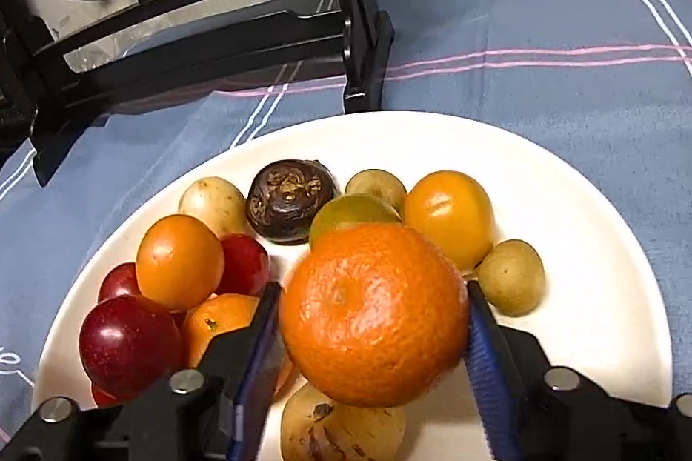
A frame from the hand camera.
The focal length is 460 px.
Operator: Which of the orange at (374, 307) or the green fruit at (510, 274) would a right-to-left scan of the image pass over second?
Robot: the orange
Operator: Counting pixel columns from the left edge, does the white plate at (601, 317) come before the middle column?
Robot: no
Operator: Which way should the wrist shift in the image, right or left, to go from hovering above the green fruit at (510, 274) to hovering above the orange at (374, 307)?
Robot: left
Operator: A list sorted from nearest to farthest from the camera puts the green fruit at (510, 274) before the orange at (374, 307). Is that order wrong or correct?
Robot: wrong
